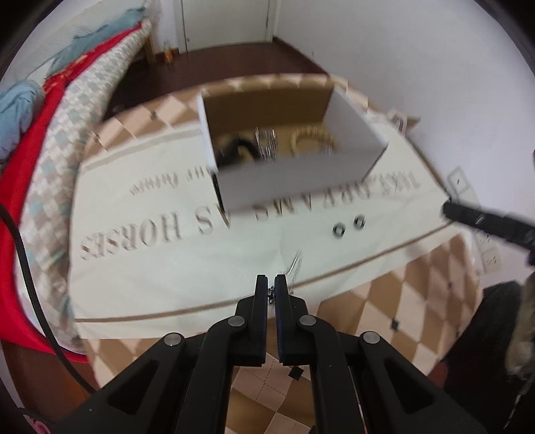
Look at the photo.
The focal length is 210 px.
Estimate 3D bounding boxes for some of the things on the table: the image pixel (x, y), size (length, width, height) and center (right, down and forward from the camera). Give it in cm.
1. white cardboard box: [240, 186], [18.3, 13.3, 6.9], [2.1, -9.3, 22.1] cm

